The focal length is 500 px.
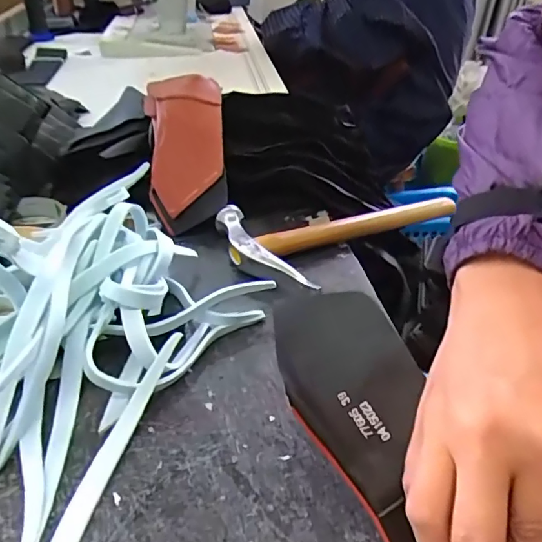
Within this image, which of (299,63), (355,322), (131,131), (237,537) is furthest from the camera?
(299,63)

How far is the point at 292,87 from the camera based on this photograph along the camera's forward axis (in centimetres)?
111.4

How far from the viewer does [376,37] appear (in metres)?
0.934

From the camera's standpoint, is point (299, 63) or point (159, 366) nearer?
point (159, 366)

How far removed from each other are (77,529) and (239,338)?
0.505 feet

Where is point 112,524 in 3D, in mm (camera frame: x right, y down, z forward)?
(-78, 126, 250)

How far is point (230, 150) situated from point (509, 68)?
266 millimetres

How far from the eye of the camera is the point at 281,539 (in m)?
0.245

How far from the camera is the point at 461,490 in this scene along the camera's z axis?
0.654ft

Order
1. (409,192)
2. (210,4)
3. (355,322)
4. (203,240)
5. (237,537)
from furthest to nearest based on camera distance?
(210,4) → (409,192) → (203,240) → (355,322) → (237,537)

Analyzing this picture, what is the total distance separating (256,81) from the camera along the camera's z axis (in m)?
1.093

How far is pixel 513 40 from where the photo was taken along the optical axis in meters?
0.313

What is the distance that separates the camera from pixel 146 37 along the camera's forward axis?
102.3 centimetres

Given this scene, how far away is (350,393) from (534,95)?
204 millimetres

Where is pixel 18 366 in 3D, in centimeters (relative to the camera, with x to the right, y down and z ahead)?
(-13.8, 5.2, 27.6)

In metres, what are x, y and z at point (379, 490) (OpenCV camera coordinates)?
(0.052, 0.104, 0.240)

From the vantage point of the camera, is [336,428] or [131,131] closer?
[336,428]

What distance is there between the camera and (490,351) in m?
0.222

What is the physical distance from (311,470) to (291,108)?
391 mm

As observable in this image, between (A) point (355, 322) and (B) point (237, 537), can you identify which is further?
(A) point (355, 322)

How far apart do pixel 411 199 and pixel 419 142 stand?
151mm

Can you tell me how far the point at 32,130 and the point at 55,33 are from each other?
787mm

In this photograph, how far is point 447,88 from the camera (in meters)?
1.159
